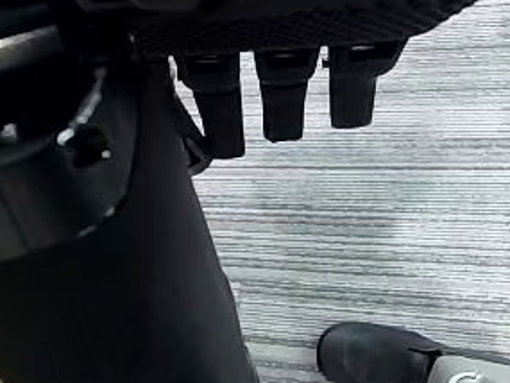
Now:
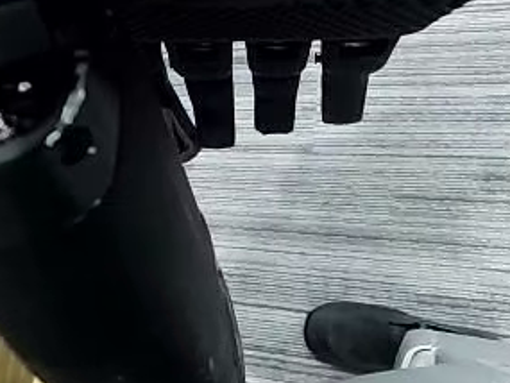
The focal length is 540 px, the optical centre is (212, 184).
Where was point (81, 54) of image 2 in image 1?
on the gripper
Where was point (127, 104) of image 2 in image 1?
on the gripper
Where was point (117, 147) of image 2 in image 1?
on the gripper
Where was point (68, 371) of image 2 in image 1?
on the gripper
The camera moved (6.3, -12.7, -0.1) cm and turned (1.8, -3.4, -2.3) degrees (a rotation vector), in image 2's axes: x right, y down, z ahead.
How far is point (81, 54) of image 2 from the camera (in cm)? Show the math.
In image 1: it moves with the camera, so can't triangulate
Depth by eye ≈ 5.9 cm
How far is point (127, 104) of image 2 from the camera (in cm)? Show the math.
In image 1: it moves with the camera, so can't triangulate
Depth by eye ≈ 6.5 cm
